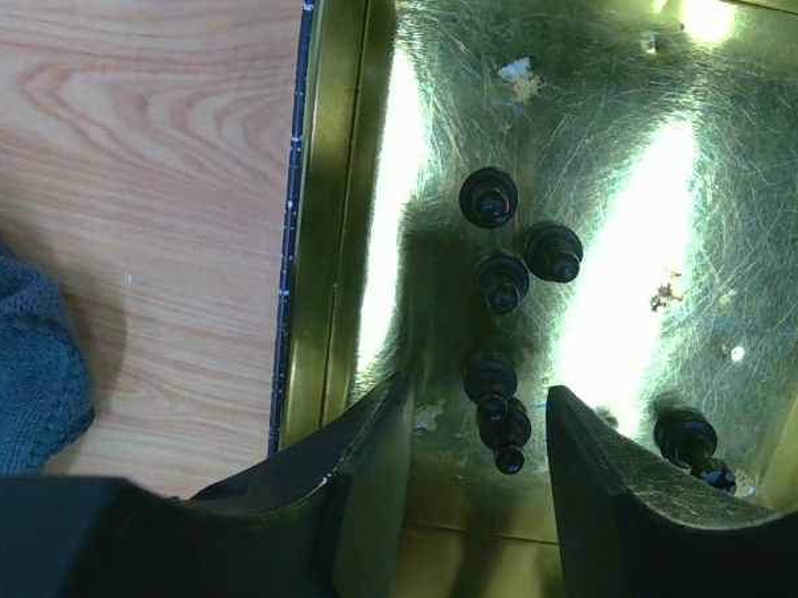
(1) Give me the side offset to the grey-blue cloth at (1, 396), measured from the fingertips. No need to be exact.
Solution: 13 cm left
